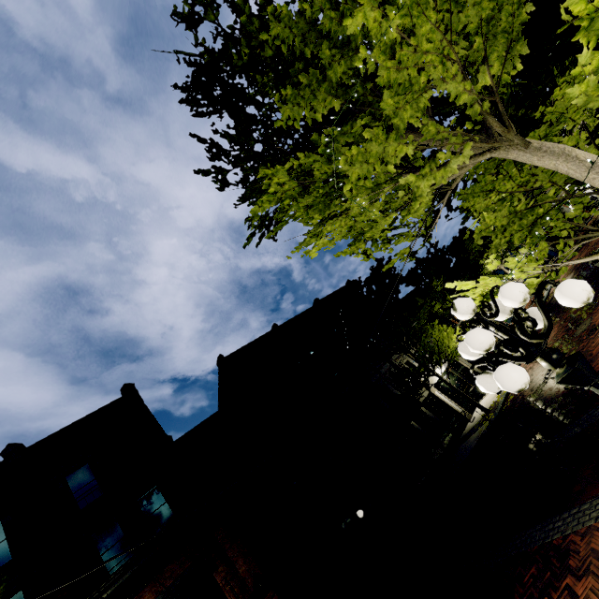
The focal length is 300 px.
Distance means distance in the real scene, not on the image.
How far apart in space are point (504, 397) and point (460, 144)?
1729 cm

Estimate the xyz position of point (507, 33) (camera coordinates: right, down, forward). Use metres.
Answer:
(2.28, -2.91, 3.27)

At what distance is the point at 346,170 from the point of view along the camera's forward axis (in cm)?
362

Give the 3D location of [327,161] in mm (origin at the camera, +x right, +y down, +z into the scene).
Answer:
(384, -1918, 4160)

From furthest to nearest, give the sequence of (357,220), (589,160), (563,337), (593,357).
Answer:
(563,337) → (593,357) → (357,220) → (589,160)

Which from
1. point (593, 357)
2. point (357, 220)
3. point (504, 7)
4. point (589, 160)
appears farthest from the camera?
point (593, 357)

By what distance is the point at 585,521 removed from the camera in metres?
5.73

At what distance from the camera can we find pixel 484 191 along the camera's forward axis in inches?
199

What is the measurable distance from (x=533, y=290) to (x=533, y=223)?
1.01 metres

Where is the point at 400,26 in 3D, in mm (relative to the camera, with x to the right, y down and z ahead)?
(1075, -2916, 3201)

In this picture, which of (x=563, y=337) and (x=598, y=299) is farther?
(x=563, y=337)

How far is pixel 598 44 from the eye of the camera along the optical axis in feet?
38.3

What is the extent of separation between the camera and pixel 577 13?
2146 millimetres

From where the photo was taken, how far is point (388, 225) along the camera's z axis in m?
5.42

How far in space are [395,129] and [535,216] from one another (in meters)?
2.48

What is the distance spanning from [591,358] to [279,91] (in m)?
12.9

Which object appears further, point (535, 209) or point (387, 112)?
point (535, 209)

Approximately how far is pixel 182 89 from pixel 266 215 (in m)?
2.93

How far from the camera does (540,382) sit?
524 inches

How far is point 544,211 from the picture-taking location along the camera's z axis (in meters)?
4.16

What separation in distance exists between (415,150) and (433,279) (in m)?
23.5

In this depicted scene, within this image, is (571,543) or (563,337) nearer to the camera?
(571,543)

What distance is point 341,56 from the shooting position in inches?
150
